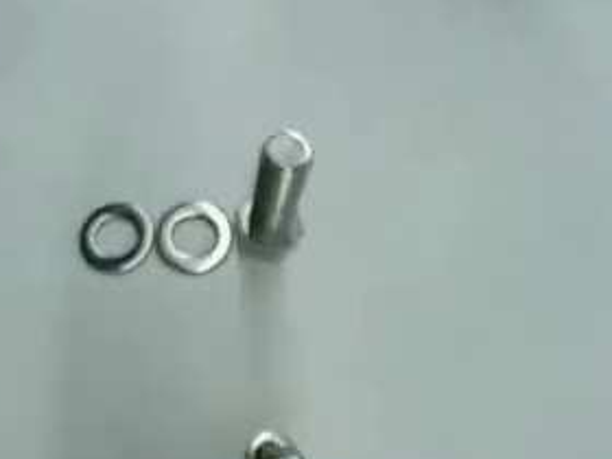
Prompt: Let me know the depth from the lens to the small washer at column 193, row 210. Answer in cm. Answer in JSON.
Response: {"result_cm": 21.9}

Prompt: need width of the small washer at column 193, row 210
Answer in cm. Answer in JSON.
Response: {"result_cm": 3.5}

